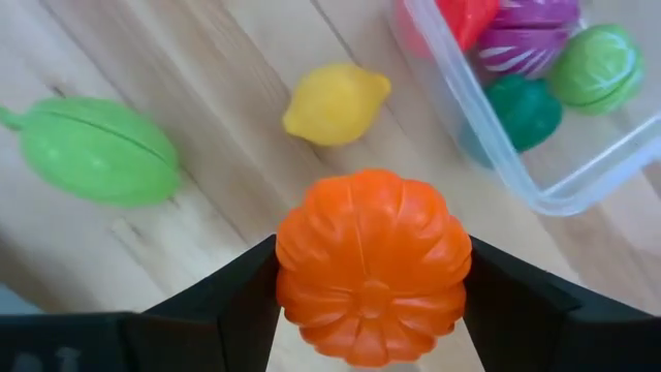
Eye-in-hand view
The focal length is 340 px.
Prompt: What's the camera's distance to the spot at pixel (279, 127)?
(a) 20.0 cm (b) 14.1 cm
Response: a

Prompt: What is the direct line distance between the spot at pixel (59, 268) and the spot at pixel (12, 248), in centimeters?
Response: 2.5 cm

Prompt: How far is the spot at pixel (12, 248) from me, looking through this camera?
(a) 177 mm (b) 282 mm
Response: a

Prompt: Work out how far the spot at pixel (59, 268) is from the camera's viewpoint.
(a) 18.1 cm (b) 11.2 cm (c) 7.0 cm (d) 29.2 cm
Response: a

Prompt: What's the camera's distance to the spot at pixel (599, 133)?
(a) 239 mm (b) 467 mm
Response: a

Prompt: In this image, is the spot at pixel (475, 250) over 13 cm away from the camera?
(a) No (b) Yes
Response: a

